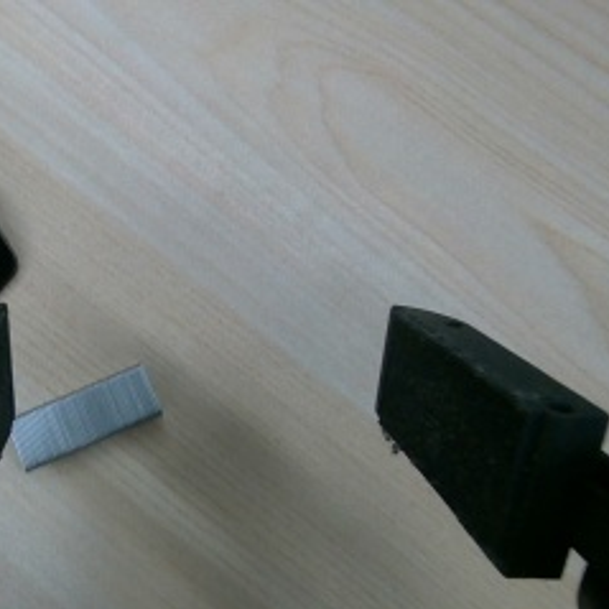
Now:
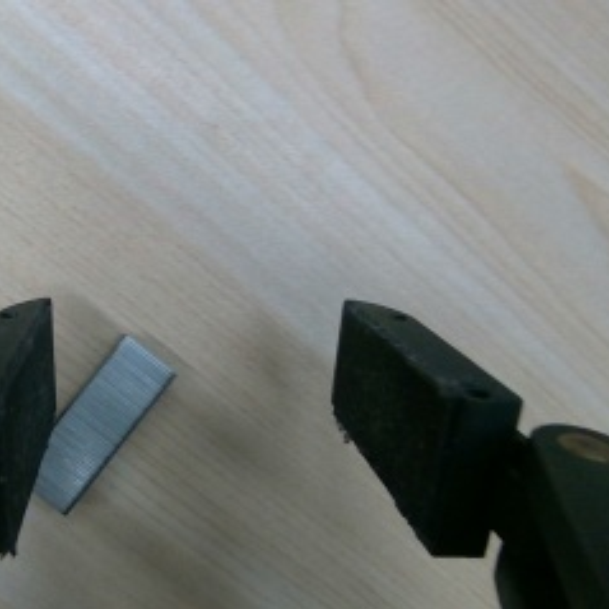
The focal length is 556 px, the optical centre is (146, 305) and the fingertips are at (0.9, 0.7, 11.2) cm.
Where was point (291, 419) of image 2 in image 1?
[293, 437]
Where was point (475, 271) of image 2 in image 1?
[453, 308]
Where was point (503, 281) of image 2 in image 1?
[480, 317]
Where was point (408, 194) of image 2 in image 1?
[389, 244]
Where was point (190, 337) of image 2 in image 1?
[203, 365]
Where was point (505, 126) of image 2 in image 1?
[472, 185]
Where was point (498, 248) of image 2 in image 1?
[473, 288]
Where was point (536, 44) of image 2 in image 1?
[494, 119]
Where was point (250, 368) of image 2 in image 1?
[255, 391]
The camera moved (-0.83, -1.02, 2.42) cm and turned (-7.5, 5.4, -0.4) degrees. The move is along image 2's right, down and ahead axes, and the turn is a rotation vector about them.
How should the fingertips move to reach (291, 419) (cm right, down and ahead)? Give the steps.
In image 1: (293, 437)
Lens distortion: small
Without the rotation = (293, 437) rotated by (7.5, -5.4, 0.4) degrees = (235, 361)
Parallax in y = 361 − 419 = -58 px
Pixels from centre = 361 − 305 = 56 px
Depth = (focal length × move down − pixels from centre × move ahead) / parallax = (556 × (-1.02) − 56 × 2.42) / (-58) = (-567.12 − 135.52) / (-58) = -702.64 / (-58) = 12.1 cm
Right of the camera = (x − centre x) × depth / focal length = (291 − 146) × 12.1 / 556 = 3.2 cm
Down from the camera = (y − centre y) × depth / focal length = (419 − 305) × 12.1 / 556 = 2.5 cm
From the fingertips = (right, down, depth) − fingertips = (3.2, 2.5, 12.1) − (0.9, 0.7, 11.2) = (2.3, 1.8, 0.9) cm
Between the fingers? no
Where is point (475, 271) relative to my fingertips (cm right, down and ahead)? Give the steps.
In image 1: (453, 308)
Lens distortion: small
Without the rotation = (453, 308) rotated by (7.5, -5.4, 0.4) degrees = (390, 238)
Parallax in x = 390 − 475 = -85 px
Pixels from centre = 390 − 146 = 244 px
Depth = (focal length × move right − pixels from centre × move ahead) / parallax = (556 × (-0.83) − 244 × 2.42) / (-85) = (-461.48 − 590.48) / (-85) = -1051.96 / (-85) = 12.4 cm
Right of the camera = (x − centre x) × depth / focal length = (475 − 146) × 12.4 / 556 = 7.3 cm
Down from the camera = (y − centre y) × depth / focal length = (271 − 305) × 12.4 / 556 = -0.8 cm
From the fingertips = (right, down, depth) − fingertips = (7.3, -0.8, 12.4) − (0.9, 0.7, 11.2) = (6.4, -1.5, 1.2) cm
Between the fingers? no
